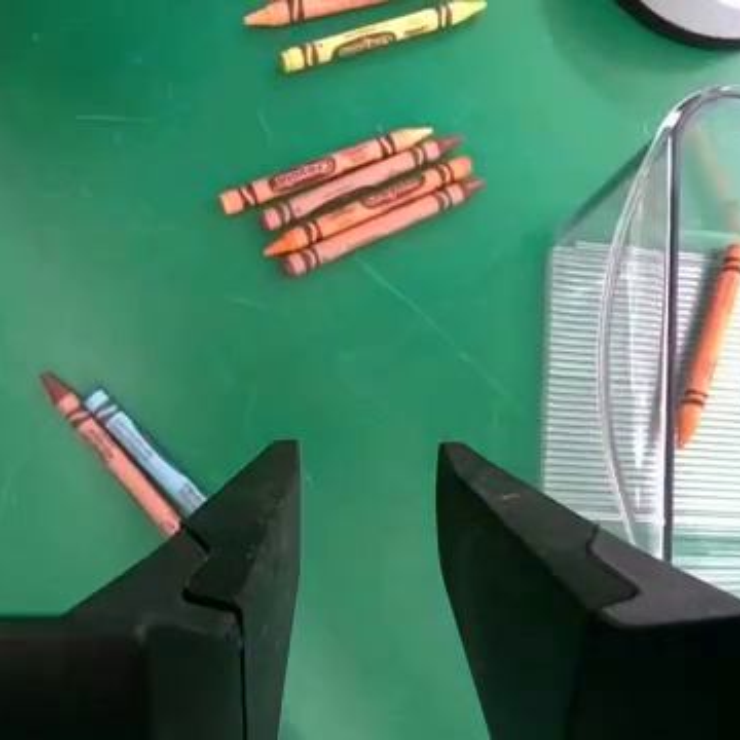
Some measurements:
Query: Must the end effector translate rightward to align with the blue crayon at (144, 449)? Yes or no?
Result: No
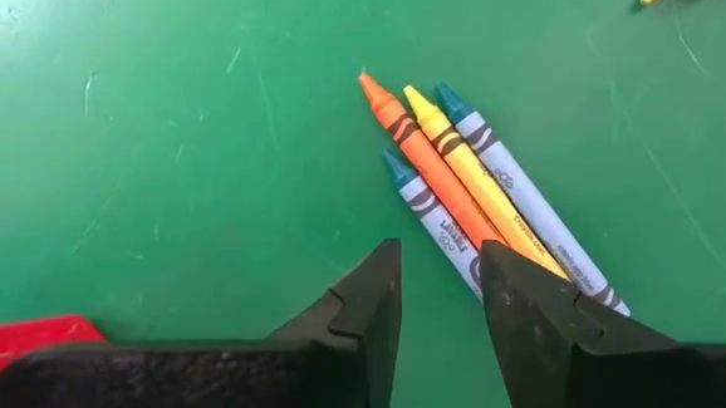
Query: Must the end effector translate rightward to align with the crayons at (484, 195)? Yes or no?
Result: Yes
